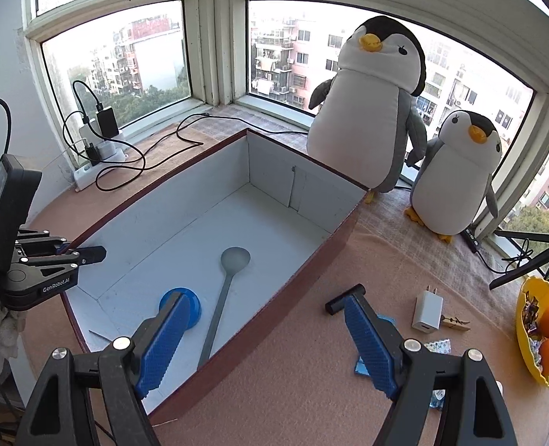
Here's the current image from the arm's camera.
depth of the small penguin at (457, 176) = 27cm
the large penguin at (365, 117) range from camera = 32cm
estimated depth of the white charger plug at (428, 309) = 24cm
